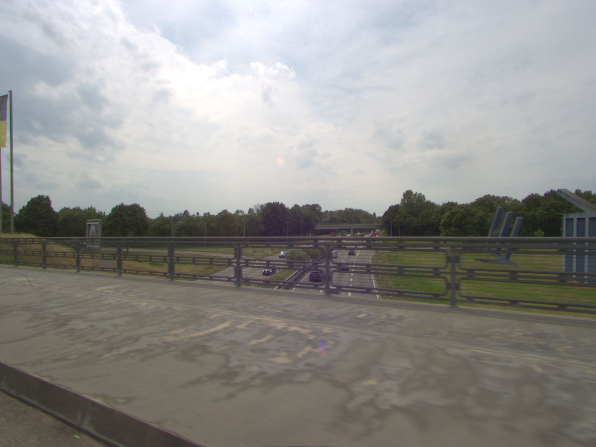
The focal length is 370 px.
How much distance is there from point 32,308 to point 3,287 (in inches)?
128

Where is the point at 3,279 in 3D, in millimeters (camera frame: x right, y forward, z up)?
(-7942, 9831, -1468)

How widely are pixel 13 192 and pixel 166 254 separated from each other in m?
53.5

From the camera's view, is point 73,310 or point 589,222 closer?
point 73,310

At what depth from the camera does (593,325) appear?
103 feet

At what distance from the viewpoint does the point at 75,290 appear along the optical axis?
7.97m

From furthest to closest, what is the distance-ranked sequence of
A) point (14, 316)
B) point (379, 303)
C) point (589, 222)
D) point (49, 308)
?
point (589, 222) → point (379, 303) → point (49, 308) → point (14, 316)

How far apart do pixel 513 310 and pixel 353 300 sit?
1633cm

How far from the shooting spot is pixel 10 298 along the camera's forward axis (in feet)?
23.5

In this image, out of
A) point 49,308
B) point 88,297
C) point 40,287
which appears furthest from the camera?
point 40,287

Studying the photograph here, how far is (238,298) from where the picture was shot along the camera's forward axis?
6933mm

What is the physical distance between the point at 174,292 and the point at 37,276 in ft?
18.4

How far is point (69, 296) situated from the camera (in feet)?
24.0

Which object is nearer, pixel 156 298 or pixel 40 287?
pixel 156 298

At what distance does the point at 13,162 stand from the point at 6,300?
54.4 m

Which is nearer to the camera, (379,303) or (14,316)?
(14,316)

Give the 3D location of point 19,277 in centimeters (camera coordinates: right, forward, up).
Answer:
(-781, 1020, -146)

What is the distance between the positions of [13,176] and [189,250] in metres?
54.5

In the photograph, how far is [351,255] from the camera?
6.51 m

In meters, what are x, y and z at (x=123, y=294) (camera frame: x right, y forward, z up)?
(-3.57, 7.46, -1.40)

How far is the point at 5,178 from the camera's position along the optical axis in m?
50.8

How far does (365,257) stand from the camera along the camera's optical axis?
20.6 feet

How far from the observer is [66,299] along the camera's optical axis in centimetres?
708
